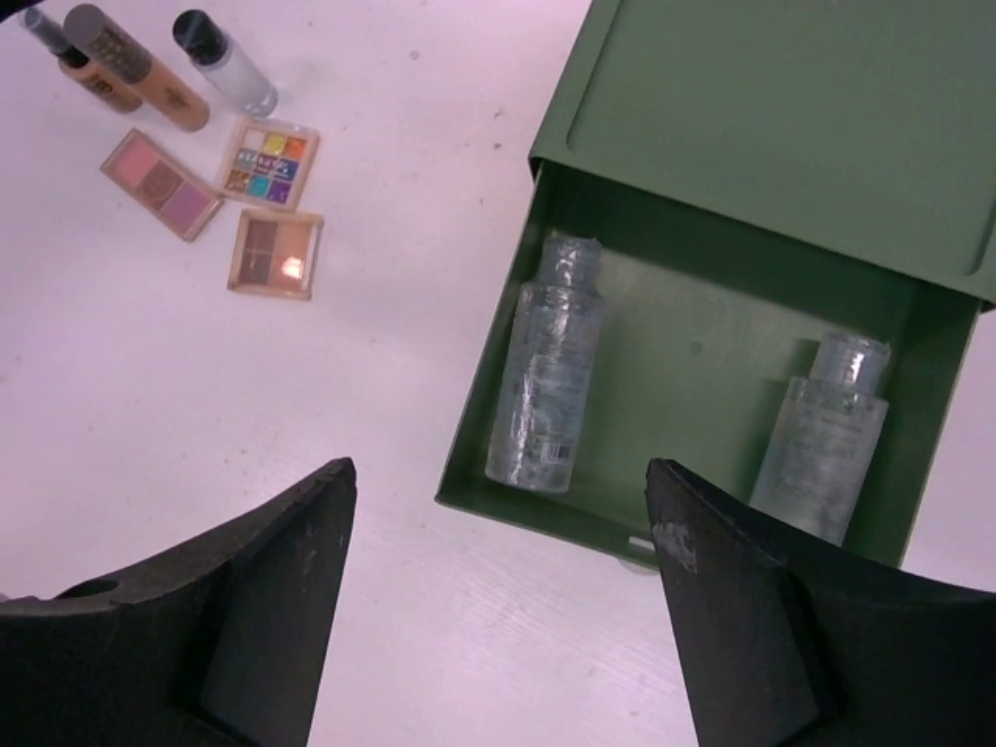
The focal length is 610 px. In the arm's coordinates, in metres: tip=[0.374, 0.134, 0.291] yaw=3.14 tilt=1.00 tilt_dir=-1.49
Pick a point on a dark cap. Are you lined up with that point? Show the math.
Dark cap: at (198, 35)
Where the gripper would land if it went straight down: (534, 472)
Error right in the picture ≈ -0.234 m
Error up in the picture ≈ 0.302 m
Picture right, in the arm's axes = (cos(yaw), sin(yaw)) = (cos(3.14), sin(3.14)) = (-1.000, 0.002)
Picture up, in the arm's axes = (-sin(yaw), cos(yaw)) = (-0.002, -1.000)
Move = error right · picture right + error up · picture up = -0.234 · (-1.000, 0.002) + 0.302 · (-0.002, -1.000) = (0.233, -0.302) m
New position = tip + move = (0.374, 0.134) + (0.233, -0.302) = (0.607, -0.168) m
Distance to move = √(0.233² + (-0.302)²) = 0.381 m
Lined up (within 0.02 m)? 0.381 ≥ 0.02, so no
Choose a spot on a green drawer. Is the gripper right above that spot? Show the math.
Green drawer: at (775, 164)
Where the gripper would land if it went straight down: (534, 472)
Error right in the picture ≈ 0.098 m
Error up in the picture ≈ 0.117 m
Picture right, in the arm's axes = (cos(yaw), sin(yaw)) = (cos(3.14), sin(3.14)) = (-1.000, 0.002)
Picture up, in the arm's axes = (-sin(yaw), cos(yaw)) = (-0.002, -1.000)
Move = error right · picture right + error up · picture up = 0.098 · (-1.000, 0.002) + 0.117 · (-0.002, -1.000) = (-0.098, -0.117) m
New position = tip + move = (0.374, 0.134) + (-0.098, -0.117) = (0.276, 0.017) m
Distance to move = √((-0.098)² + (-0.117)²) = 0.153 m
Lined up (within 0.02 m)? 0.153 ≥ 0.02, so no
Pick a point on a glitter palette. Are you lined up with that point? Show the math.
Glitter palette: at (271, 154)
Where the gripper would land if it went straight down: (534, 472)
Error right in the picture ≈ -0.223 m
Error up in the picture ≈ 0.259 m
Picture right, in the arm's axes = (cos(yaw), sin(yaw)) = (cos(3.14), sin(3.14)) = (-1.000, 0.002)
Picture up, in the arm's axes = (-sin(yaw), cos(yaw)) = (-0.002, -1.000)
Move = error right · picture right + error up · picture up = -0.223 · (-1.000, 0.002) + 0.259 · (-0.002, -1.000) = (0.222, -0.259) m
New position = tip + move = (0.374, 0.134) + (0.222, -0.259) = (0.596, -0.125) m
Distance to move = √(0.222² + (-0.259)²) = 0.341 m
Lined up (within 0.02 m)? 0.341 ≥ 0.02, so no
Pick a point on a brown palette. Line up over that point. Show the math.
Brown palette: at (274, 256)
Where the gripper would land if it went straight down: (534, 472)
Error right in the picture ≈ -0.217 m
Error up in the picture ≈ 0.172 m
Picture right, in the arm's axes = (cos(yaw), sin(yaw)) = (cos(3.14), sin(3.14)) = (-1.000, 0.002)
Picture up, in the arm's axes = (-sin(yaw), cos(yaw)) = (-0.002, -1.000)
Move = error right · picture right + error up · picture up = -0.217 · (-1.000, 0.002) + 0.172 · (-0.002, -1.000) = (0.217, -0.172) m
New position = tip + move = (0.374, 0.134) + (0.217, -0.172) = (0.591, -0.038) m
Distance to move = √(0.217² + (-0.172)²) = 0.277 m
Already lined up (within 0.02 m)? 0.277 ≥ 0.02, so no
